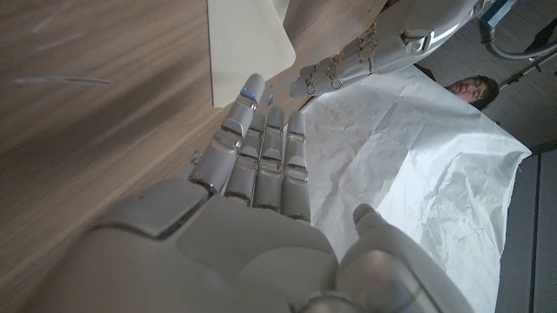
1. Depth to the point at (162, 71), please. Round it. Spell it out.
Fourteen centimetres
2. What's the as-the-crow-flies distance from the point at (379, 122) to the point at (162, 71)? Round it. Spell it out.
Sixty-seven centimetres
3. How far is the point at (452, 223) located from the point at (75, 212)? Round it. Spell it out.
Eighty-six centimetres
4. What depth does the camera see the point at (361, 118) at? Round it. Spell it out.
Sixty-six centimetres
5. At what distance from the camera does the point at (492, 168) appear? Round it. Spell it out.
Seventy-five centimetres
